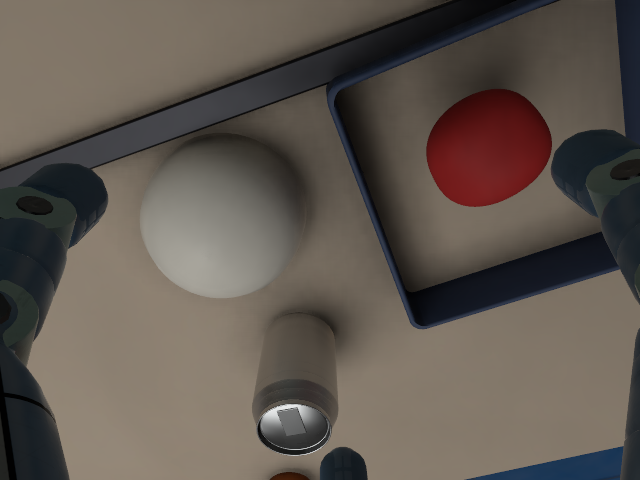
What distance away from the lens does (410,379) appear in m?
0.387

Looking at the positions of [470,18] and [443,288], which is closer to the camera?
[470,18]

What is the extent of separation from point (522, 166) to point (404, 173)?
10.2 centimetres

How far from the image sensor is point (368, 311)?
353mm

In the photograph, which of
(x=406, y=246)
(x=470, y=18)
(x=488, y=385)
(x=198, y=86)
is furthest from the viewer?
(x=488, y=385)

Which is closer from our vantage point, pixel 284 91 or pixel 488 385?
pixel 284 91

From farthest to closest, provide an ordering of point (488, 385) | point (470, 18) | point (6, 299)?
point (488, 385) > point (470, 18) > point (6, 299)

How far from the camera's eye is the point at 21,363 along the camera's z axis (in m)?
0.063

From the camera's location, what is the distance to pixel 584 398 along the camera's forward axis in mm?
399

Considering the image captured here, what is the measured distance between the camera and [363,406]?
403mm

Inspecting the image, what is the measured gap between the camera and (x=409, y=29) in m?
0.249

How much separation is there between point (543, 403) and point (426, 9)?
1.163ft

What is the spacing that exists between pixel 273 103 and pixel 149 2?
0.296 ft

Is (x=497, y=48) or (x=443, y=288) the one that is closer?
(x=497, y=48)

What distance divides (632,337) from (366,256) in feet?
0.796

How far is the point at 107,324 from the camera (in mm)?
358

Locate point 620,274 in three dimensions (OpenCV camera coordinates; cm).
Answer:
(23.5, 2.7, 33.8)

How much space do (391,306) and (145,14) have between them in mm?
265

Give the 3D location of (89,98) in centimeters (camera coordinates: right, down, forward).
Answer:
(-14.7, -9.0, 27.7)

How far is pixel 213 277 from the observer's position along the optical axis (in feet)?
0.857

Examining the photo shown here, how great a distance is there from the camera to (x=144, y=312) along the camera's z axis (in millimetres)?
353

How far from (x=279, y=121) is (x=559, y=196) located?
204mm

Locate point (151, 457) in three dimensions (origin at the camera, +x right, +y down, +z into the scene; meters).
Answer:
(-0.169, 0.218, 0.434)
